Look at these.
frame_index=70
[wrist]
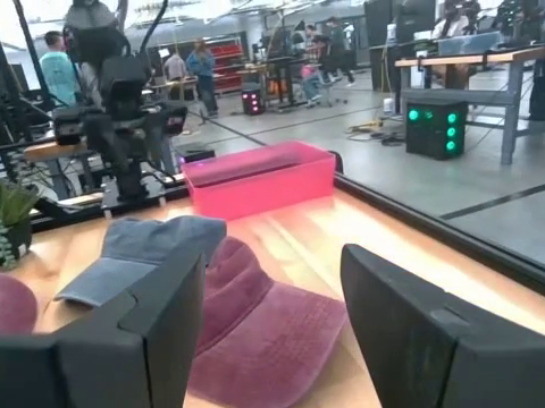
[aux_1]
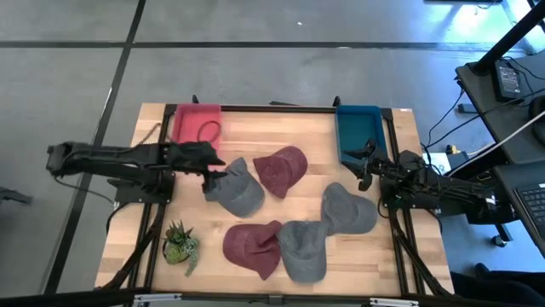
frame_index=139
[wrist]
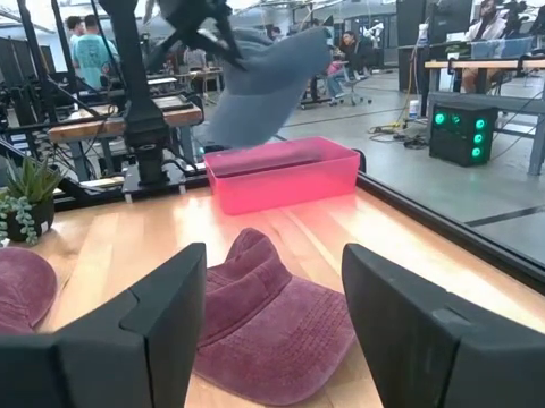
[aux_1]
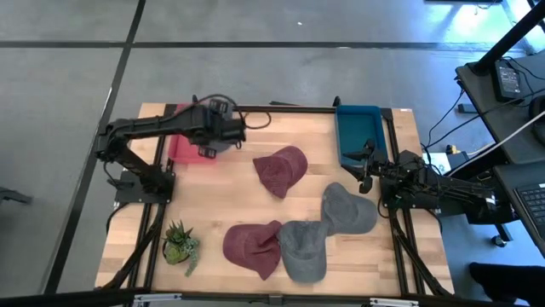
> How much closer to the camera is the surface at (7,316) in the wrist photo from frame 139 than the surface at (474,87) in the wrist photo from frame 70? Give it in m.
2.89 meters
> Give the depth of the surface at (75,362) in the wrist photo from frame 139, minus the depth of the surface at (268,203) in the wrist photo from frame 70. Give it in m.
-0.58 meters
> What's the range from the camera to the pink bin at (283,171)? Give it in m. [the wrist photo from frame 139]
0.59 meters
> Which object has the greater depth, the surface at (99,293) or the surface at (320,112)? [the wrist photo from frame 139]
The surface at (320,112)
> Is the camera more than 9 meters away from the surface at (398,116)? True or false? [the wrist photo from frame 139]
False
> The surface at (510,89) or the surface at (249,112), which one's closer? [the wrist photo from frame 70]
The surface at (510,89)
